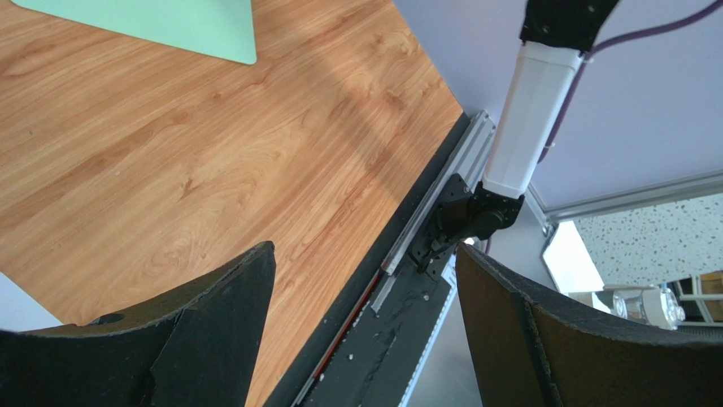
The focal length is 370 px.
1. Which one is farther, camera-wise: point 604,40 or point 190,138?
point 604,40
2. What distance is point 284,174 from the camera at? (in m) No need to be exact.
0.43
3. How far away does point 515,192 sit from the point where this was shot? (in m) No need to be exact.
0.47
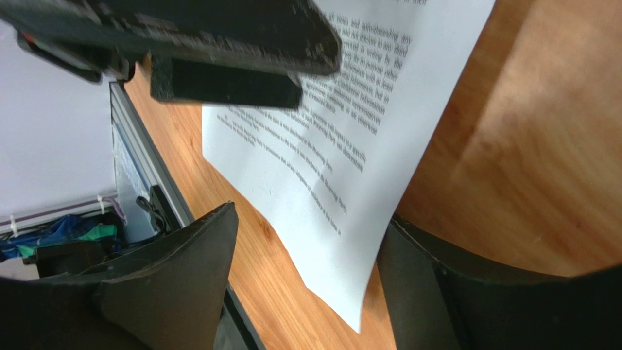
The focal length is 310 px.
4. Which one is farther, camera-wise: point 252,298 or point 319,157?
point 252,298
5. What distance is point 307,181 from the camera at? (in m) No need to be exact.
0.18
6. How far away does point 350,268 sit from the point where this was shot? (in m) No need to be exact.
0.17
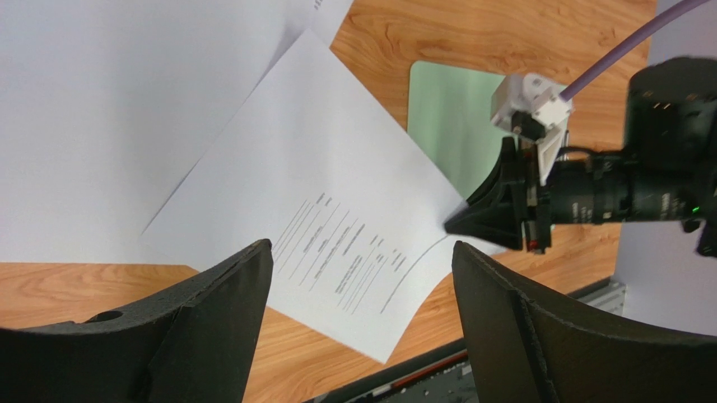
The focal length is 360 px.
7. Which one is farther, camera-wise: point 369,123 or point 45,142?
point 369,123
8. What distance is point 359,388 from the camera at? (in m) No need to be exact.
0.41
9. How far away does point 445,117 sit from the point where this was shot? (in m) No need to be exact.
0.41
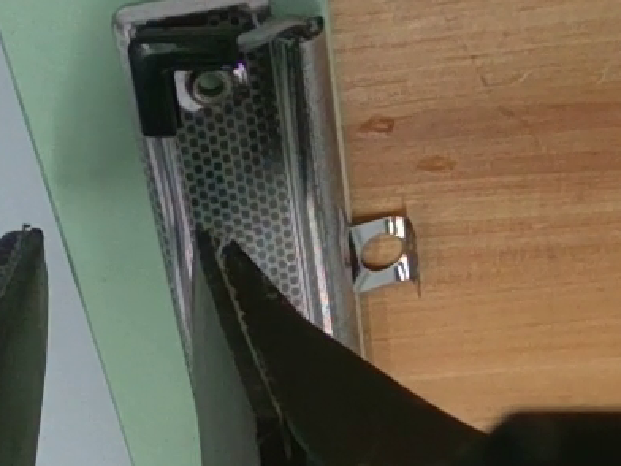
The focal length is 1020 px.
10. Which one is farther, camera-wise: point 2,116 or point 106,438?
point 106,438
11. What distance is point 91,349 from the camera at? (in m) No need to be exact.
0.18
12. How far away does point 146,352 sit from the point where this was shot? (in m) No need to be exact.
0.18
